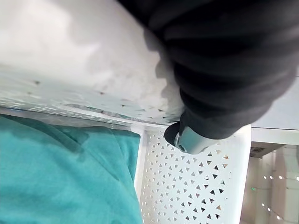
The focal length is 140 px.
Q1. am i right that the spot at pixel (9, 113) is further from camera than the white basket near (93, 51)
(Y/N)
A1. Y

Q2. how far is the white basket near (93, 51) from the spot at pixel (189, 109) in real life
Give it in cm. No need to be exact.
A2. 4

Q3. How far does the spot at pixel (54, 173) lie from the point of view of this shot? Give it in cm. No need to be exact.
A3. 11

Q4. which one is more distant the spot at pixel (189, 109) or the spot at pixel (88, 33)
A4. spot at pixel (189, 109)

